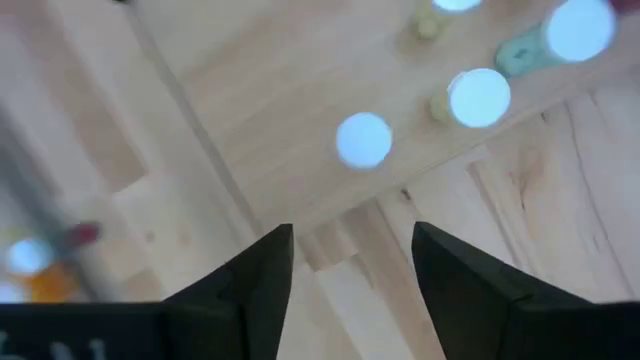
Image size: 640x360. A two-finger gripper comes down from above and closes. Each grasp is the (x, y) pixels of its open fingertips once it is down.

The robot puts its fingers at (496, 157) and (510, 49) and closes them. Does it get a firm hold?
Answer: No

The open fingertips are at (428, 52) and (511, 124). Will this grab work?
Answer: Yes

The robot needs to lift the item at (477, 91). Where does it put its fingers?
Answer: [[457, 55], [459, 145]]

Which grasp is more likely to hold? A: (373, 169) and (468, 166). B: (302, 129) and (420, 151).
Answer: B

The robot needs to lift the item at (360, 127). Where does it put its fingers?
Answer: [[320, 141], [404, 131]]

